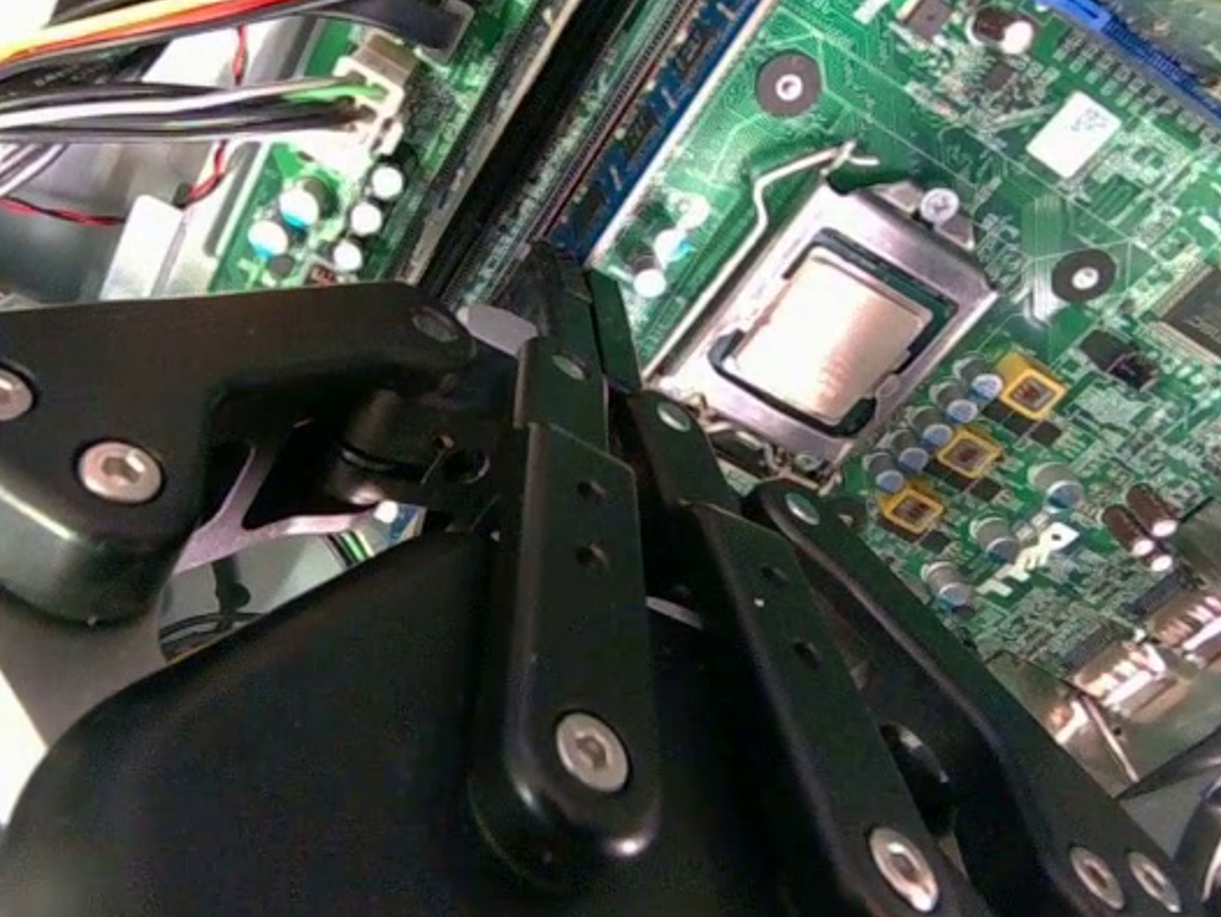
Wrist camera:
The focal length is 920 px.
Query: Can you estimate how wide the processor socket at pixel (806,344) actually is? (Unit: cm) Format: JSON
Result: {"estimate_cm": 6}
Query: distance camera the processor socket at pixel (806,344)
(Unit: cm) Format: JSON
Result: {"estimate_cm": 19}
